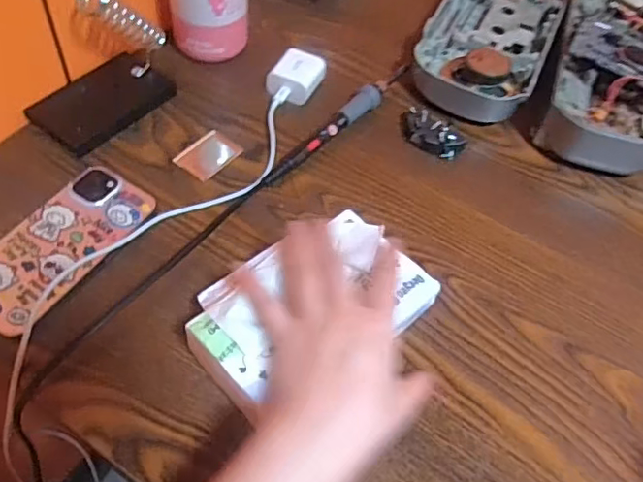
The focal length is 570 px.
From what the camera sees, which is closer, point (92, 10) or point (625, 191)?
point (92, 10)

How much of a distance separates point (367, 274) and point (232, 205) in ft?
0.455

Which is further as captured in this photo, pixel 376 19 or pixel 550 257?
pixel 376 19

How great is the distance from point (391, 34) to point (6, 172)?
407 mm

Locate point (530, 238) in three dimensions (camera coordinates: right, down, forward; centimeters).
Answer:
(17.1, -0.3, 47.4)

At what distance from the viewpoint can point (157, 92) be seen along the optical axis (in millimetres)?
514

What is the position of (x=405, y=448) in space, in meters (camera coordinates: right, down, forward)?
(0.053, 0.132, 0.364)

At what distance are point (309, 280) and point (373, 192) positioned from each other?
16.1 cm

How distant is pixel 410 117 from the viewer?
516 mm

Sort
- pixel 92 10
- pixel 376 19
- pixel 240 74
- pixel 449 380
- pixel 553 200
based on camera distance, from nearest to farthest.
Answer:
1. pixel 449 380
2. pixel 92 10
3. pixel 553 200
4. pixel 240 74
5. pixel 376 19

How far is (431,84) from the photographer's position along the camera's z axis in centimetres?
53.6

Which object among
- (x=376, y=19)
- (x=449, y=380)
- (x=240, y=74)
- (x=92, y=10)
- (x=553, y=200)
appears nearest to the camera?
(x=449, y=380)

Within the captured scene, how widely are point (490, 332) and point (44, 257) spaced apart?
32.7 cm

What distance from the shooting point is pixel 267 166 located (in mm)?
479

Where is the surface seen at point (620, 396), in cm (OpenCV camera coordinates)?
(20.7, 10.8, 40.2)

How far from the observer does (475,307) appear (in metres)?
0.431

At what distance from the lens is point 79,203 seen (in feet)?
1.405

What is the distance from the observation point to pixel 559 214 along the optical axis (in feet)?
1.595

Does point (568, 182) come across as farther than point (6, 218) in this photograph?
Yes

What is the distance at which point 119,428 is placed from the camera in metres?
0.351

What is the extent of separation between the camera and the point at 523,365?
409mm

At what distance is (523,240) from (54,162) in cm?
38.8

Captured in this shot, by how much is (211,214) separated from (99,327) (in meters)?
0.122
